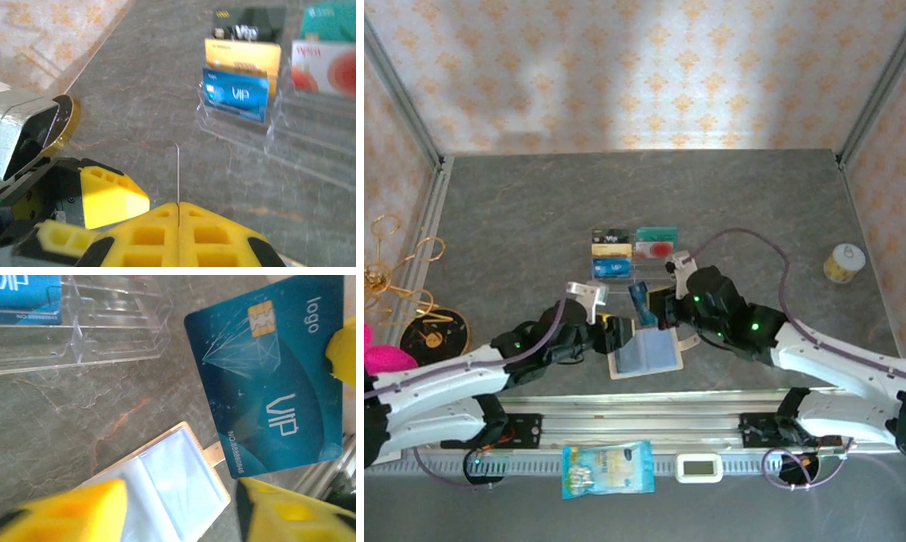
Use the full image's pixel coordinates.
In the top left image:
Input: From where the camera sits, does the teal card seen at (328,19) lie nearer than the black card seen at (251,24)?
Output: yes
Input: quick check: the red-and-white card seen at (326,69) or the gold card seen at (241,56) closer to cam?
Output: the red-and-white card
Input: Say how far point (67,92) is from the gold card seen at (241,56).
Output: 47.5 cm
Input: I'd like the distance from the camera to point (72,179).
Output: 17.4 cm
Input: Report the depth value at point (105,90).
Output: 47.5 cm
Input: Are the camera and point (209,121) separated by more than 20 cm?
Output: yes
